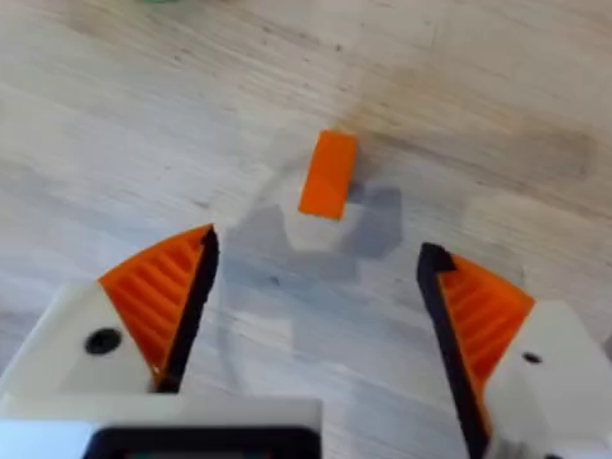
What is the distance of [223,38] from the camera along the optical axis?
283 millimetres

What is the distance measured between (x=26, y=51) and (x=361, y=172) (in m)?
0.224

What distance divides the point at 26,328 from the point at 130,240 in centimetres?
9.6

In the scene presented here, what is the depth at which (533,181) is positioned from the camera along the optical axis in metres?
0.278

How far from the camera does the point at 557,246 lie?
282 mm

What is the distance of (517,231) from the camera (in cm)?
28.3

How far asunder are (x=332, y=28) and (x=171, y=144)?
0.398 ft

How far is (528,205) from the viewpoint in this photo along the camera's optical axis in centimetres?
28.1

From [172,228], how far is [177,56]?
4.21 inches

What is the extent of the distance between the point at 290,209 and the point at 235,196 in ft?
0.116

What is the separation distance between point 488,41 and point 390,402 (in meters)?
0.231

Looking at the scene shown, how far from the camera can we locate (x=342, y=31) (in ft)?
0.908

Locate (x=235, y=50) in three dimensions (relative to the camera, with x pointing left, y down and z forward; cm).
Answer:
(4.3, -10.9, 28.3)

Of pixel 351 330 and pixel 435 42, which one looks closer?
pixel 435 42

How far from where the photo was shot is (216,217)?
0.297 meters

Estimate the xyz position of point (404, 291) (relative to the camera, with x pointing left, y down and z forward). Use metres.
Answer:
(-0.062, 0.039, 0.293)

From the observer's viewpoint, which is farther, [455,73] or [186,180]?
[186,180]

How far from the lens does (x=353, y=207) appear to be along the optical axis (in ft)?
0.949

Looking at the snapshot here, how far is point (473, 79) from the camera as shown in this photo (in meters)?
0.274

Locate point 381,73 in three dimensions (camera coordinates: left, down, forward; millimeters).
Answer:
(-45, -94, 278)
